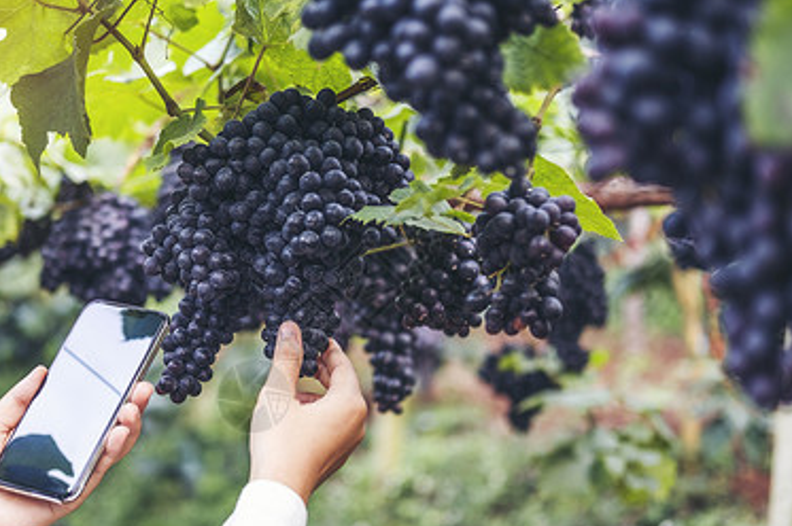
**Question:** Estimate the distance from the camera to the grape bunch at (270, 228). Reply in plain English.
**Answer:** Relative to the camera, the grape bunch at (270, 228) sits at a depth of 749 mm.

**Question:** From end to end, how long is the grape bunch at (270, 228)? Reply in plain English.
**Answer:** Along its longest axis, the grape bunch at (270, 228) measures 206 mm.

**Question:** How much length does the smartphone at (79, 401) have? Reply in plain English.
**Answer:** The overall length of the smartphone at (79, 401) works out to 146 mm.

